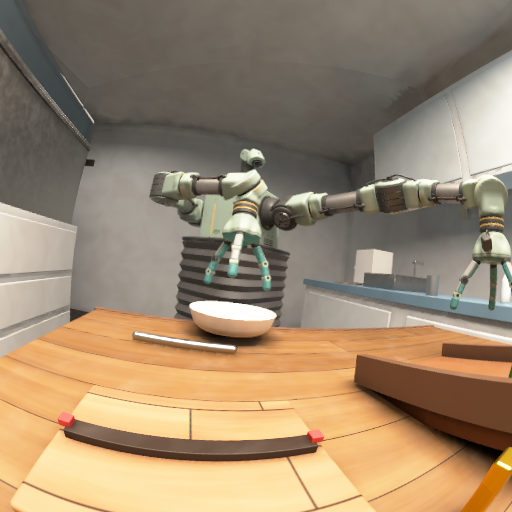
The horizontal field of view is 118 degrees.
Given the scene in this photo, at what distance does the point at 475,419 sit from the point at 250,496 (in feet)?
0.607

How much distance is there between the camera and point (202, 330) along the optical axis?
50.4 cm

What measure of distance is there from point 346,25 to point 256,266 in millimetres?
2035

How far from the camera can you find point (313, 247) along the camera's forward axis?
147.31 inches

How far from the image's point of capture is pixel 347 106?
2369 mm

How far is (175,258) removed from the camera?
3271 millimetres

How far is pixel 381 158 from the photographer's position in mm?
2229

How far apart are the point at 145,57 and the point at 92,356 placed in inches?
109.54

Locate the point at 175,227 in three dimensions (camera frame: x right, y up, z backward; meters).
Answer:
(-1.108, 0.392, -3.278)

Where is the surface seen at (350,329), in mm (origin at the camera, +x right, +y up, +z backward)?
(269, -210, -651)

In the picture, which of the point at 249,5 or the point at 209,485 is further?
the point at 249,5

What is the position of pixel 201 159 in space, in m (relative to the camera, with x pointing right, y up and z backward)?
(-0.795, 1.408, -3.373)

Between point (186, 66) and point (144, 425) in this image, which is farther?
point (186, 66)

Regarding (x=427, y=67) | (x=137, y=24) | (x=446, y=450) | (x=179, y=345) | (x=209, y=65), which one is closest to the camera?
(x=446, y=450)

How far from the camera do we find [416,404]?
18.3cm

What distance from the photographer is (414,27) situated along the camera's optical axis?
1.039 m

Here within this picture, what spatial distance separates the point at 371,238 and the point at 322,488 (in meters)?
3.591

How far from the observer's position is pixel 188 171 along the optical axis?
332.9 centimetres

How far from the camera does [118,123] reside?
3070mm

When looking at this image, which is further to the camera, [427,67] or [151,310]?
[151,310]

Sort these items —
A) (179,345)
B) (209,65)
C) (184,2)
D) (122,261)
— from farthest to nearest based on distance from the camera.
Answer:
(122,261)
(209,65)
(184,2)
(179,345)

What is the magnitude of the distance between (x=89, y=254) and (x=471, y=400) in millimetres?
3823

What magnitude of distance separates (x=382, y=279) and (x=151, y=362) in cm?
170.5
